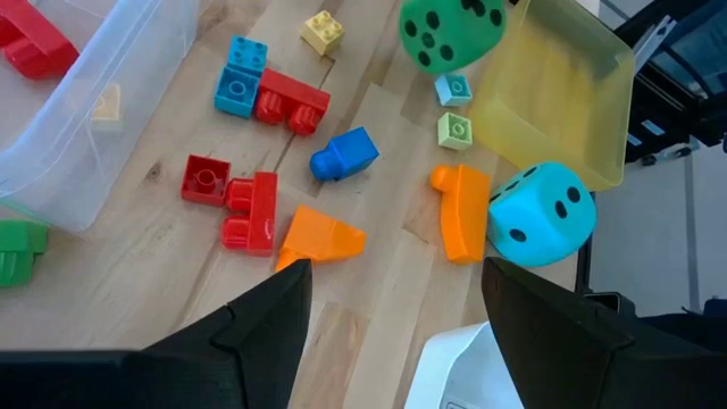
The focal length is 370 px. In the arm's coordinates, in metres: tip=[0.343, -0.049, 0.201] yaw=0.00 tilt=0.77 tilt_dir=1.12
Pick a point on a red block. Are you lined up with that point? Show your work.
Red block: pixel (289, 97)
Spot straight below the gripper: (278, 312)
Error right in the picture ≈ -0.009 m, ignoring height (the point only appears right of the landing spot because of the viewpoint)
Error up in the picture ≈ 0.182 m
Picture right, in the arm's axes = (cos(yaw), sin(yaw)) = (cos(0.00), sin(0.00)) = (1.000, 0.000)
Picture up, in the arm's axes = (-sin(yaw), cos(yaw)) = (0.000, 1.000)
Move = error right × picture right + error up × picture up = -0.009 × (1.000, 0.000) + 0.182 × (0.000, 1.000) = (-0.009, 0.182) m
New position = tip + move = (0.343, -0.049) + (-0.009, 0.182) = (0.334, 0.133) m
Distance to move = √((-0.009)² + 0.182²) = 0.182 m
Lined up (within 0.02 m)? 0.182 ≥ 0.02, so no
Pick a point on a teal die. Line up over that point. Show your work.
Teal die: pixel (541, 223)
Spot straight below the gripper: (278, 312)
Error right in the picture ≈ 0.223 m
Error up in the picture ≈ 0.079 m
Picture right, in the arm's axes = (cos(yaw), sin(yaw)) = (cos(0.00), sin(0.00)) = (1.000, 0.000)
Picture up, in the arm's axes = (-sin(yaw), cos(yaw)) = (0.000, 1.000)
Move = error right × picture right + error up × picture up = 0.223 × (1.000, 0.000) + 0.079 × (0.000, 1.000) = (0.223, 0.079) m
New position = tip + move = (0.343, -0.049) + (0.223, 0.079) = (0.566, 0.030) m
Distance to move = √(0.223² + 0.079²) = 0.237 m
Lined up before the move (within 0.02 m)? 0.237 ≥ 0.02, so no
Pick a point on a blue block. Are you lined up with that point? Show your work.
Blue block: pixel (349, 153)
Spot straight below the gripper: (278, 312)
Error right in the picture ≈ 0.048 m
Error up in the picture ≈ 0.136 m
Picture right, in the arm's axes = (cos(yaw), sin(yaw)) = (cos(0.00), sin(0.00)) = (1.000, 0.000)
Picture up, in the arm's axes = (-sin(yaw), cos(yaw)) = (0.000, 1.000)
Move = error right × picture right + error up × picture up = 0.048 × (1.000, 0.000) + 0.136 × (0.000, 1.000) = (0.048, 0.136) m
New position = tip + move = (0.343, -0.049) + (0.048, 0.136) = (0.391, 0.087) m
Distance to move = √(0.048² + 0.136²) = 0.144 m
Lined up (within 0.02 m)? 0.144 ≥ 0.02, so no
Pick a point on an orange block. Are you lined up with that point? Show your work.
Orange block: pixel (460, 182)
Spot straight below the gripper: (278, 312)
Error right in the picture ≈ 0.167 m
Error up in the picture ≈ 0.127 m
Picture right, in the arm's axes = (cos(yaw), sin(yaw)) = (cos(0.00), sin(0.00)) = (1.000, 0.000)
Picture up, in the arm's axes = (-sin(yaw), cos(yaw)) = (0.000, 1.000)
Move = error right × picture right + error up × picture up = 0.167 × (1.000, 0.000) + 0.127 × (0.000, 1.000) = (0.167, 0.127) m
New position = tip + move = (0.343, -0.049) + (0.167, 0.127) = (0.510, 0.078) m
Distance to move = √(0.167² + 0.127²) = 0.210 m
Lined up (within 0.02 m)? 0.210 ≥ 0.02, so no
